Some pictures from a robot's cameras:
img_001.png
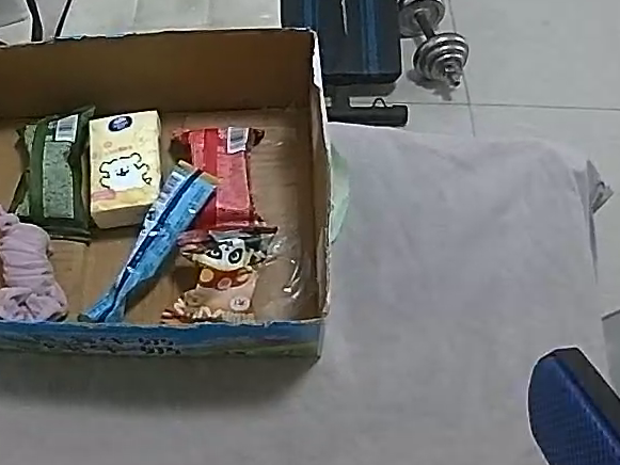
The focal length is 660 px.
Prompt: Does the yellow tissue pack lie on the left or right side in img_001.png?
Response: left

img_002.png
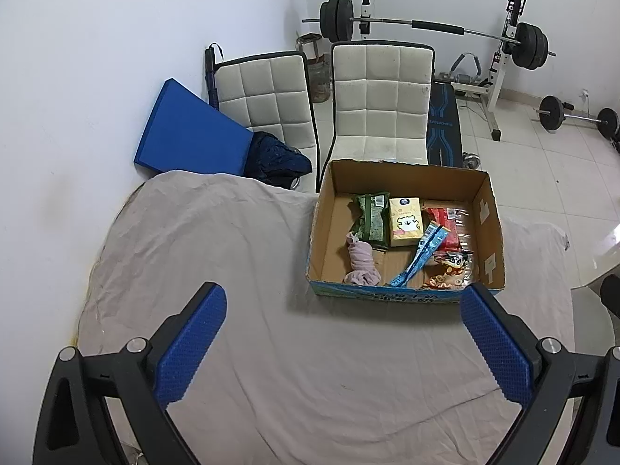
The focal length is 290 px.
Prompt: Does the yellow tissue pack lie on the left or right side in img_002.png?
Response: right

